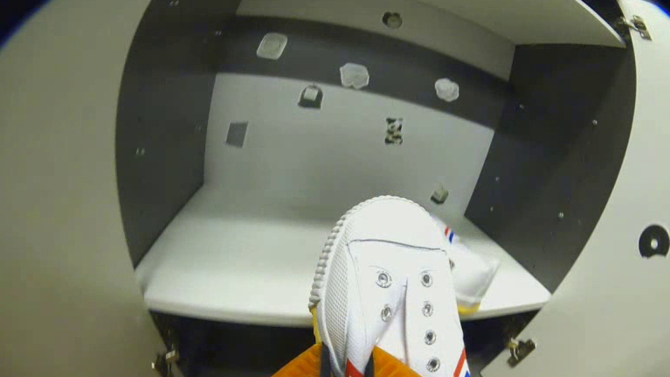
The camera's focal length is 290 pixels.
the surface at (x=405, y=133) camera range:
43.0 centimetres.
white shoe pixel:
(x=391, y=277)
